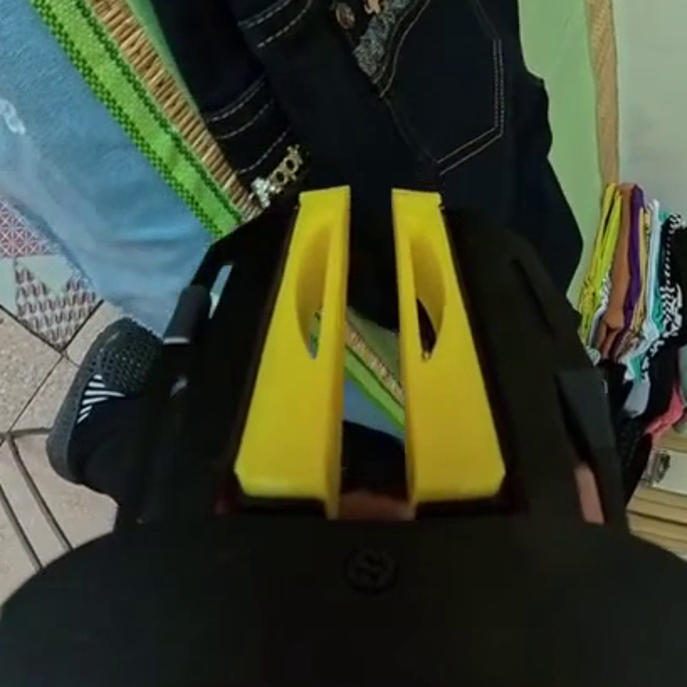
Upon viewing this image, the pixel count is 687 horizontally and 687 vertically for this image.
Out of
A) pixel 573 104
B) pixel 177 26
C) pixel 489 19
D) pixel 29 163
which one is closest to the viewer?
pixel 177 26

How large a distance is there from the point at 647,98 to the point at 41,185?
128.1 centimetres

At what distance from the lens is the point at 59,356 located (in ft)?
2.419

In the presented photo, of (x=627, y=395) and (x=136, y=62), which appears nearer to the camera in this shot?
(x=136, y=62)

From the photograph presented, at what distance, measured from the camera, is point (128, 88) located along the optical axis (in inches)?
5.61

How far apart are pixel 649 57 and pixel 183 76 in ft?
3.858

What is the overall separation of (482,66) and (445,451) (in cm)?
30.7

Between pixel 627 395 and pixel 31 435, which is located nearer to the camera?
pixel 31 435

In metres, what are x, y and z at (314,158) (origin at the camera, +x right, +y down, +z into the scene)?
(-0.013, -0.079, 0.192)

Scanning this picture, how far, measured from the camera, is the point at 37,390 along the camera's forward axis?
72.6 cm

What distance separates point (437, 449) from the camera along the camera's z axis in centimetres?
7.3

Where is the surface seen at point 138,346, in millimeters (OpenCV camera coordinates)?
(-350, 19, 780)

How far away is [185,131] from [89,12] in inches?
2.38

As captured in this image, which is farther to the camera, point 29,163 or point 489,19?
point 489,19

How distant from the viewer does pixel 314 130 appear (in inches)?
7.13

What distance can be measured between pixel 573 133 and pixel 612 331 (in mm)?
510

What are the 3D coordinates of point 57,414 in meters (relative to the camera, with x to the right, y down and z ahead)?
(-0.499, 0.149, 0.764)

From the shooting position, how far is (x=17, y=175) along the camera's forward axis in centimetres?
20.3

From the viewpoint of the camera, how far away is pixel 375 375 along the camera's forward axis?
32.8 cm

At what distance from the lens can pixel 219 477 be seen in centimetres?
7.0

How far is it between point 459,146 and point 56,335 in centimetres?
72.1

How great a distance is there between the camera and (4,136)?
0.574ft

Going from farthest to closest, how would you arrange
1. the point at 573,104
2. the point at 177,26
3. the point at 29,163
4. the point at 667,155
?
1. the point at 667,155
2. the point at 573,104
3. the point at 29,163
4. the point at 177,26
